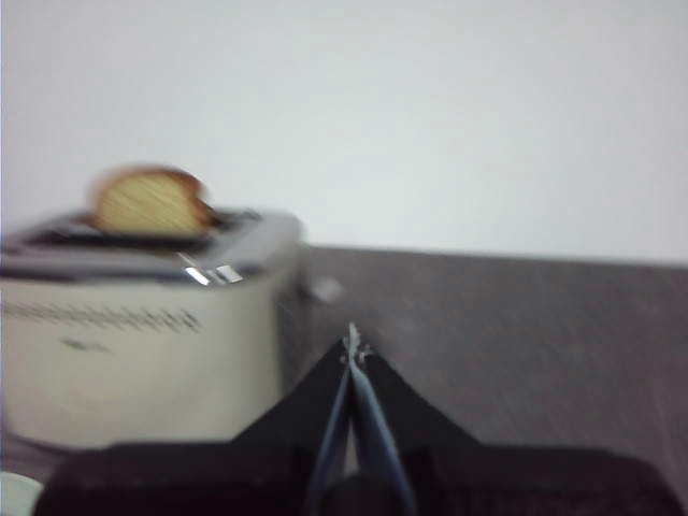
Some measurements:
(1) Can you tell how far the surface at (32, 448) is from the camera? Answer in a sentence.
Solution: It's about 0.422 m away.
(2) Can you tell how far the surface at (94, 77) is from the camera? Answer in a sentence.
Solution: It's about 0.813 m away.
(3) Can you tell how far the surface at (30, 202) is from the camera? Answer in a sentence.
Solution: It's about 0.929 m away.
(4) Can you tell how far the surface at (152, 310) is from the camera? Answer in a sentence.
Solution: It's about 0.325 m away.
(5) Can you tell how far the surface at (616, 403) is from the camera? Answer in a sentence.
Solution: It's about 0.460 m away.
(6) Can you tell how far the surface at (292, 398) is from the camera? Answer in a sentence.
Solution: It's about 0.095 m away.
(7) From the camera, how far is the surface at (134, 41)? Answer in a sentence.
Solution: It's about 0.778 m away.
